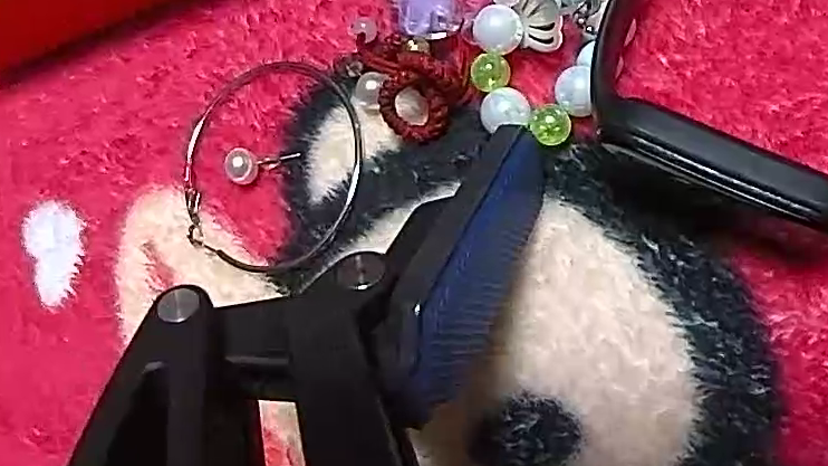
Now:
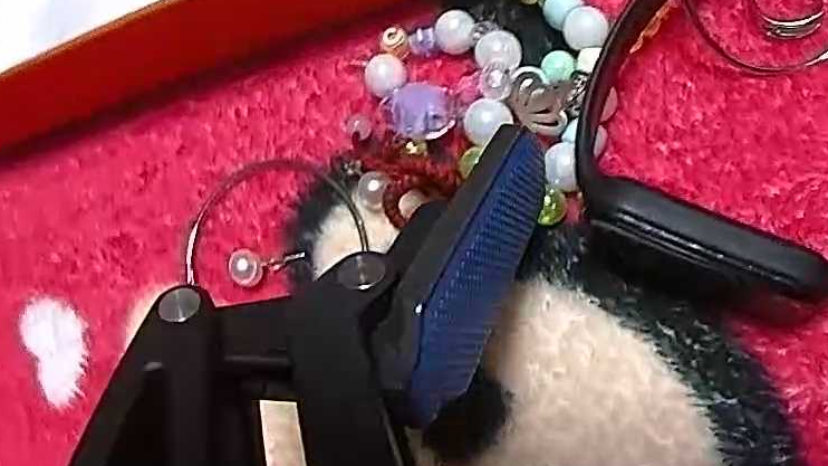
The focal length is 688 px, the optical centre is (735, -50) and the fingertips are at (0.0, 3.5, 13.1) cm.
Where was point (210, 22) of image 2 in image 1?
out of view
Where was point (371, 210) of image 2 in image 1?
[368, 111]
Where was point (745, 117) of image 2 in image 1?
[750, 33]
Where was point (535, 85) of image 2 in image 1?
out of view
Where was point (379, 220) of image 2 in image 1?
[375, 121]
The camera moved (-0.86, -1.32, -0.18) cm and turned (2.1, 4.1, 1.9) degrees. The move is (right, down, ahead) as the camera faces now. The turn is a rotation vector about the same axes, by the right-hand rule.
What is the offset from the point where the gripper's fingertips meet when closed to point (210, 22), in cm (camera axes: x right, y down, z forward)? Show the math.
Match in image 1: out of view, so can't triangulate
Depth by eye: about 12.3 cm
Right of the camera: about -12.0 cm
Down from the camera: about 1.7 cm
Offset = (right, down, depth) - fingertips = (-12.0, 1.7, 12.3) - (0.0, 3.5, 13.1) = (-12.0, -1.8, -0.8) cm
Between the fingers? no
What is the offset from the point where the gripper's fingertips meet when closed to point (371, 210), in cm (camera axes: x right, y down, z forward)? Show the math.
Match in image 1: (368, 111)
Lens distortion: too large to triangulate
Depth by eye: about 12.2 cm
Right of the camera: about -7.6 cm
Down from the camera: about 5.5 cm
Offset = (right, down, depth) - fingertips = (-7.6, 5.5, 12.2) - (0.0, 3.5, 13.1) = (-7.6, 2.0, -0.9) cm
Between the fingers? no
